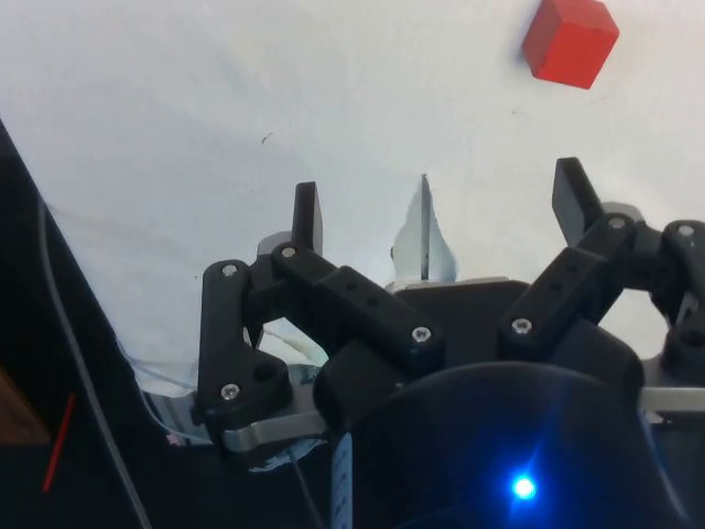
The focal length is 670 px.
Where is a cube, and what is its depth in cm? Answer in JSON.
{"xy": [570, 41], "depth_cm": 49.9}
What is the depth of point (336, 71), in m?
0.572
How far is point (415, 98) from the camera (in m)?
0.593
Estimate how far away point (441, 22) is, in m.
0.542
